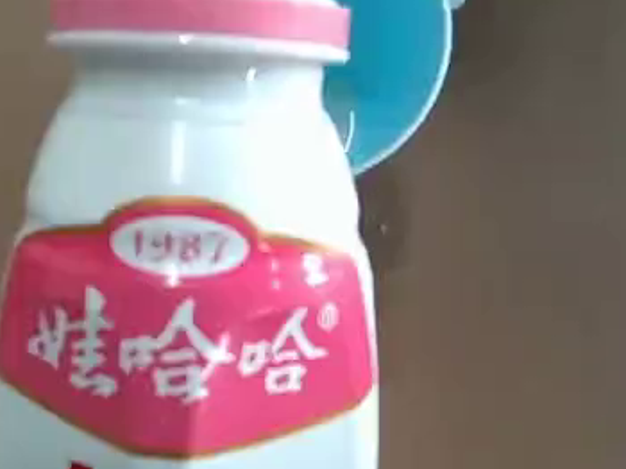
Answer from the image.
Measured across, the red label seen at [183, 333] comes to 27 mm.
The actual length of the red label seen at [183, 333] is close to 46 mm.
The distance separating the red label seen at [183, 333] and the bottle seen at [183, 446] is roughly 12 mm.
